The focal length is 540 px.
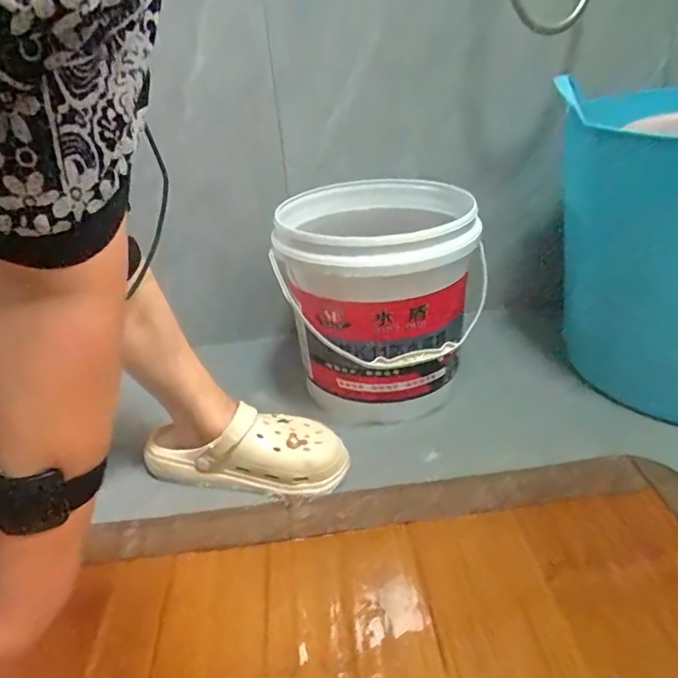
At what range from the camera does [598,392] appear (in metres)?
0.767

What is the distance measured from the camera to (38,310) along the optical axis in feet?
0.868

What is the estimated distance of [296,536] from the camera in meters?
0.563

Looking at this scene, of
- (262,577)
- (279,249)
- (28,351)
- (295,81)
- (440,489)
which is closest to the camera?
(28,351)

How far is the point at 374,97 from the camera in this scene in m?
0.764

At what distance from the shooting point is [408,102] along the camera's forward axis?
29.98 inches

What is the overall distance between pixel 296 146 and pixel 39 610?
0.661 meters

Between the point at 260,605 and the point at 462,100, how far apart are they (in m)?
0.684

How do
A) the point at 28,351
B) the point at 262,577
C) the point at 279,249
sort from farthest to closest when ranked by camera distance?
1. the point at 279,249
2. the point at 262,577
3. the point at 28,351

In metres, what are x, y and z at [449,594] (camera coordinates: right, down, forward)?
(0.100, 0.233, 0.491)

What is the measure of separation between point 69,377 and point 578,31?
853 mm

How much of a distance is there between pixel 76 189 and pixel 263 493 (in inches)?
18.23

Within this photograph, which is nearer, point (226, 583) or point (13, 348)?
point (13, 348)

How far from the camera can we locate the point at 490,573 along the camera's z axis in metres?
0.506

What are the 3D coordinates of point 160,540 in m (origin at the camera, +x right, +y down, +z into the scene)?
(-0.192, 0.216, 0.577)

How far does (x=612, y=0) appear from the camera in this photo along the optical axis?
2.467 ft

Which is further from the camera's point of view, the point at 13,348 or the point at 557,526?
the point at 557,526

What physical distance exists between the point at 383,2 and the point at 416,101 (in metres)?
0.131

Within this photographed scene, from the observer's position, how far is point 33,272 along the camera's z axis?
26.2 centimetres

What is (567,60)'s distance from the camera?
2.637 ft

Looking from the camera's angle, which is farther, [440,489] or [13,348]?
[440,489]

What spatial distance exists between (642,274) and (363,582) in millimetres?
467

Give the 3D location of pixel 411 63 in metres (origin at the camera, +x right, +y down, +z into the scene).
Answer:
(0.098, -0.374, 0.729)
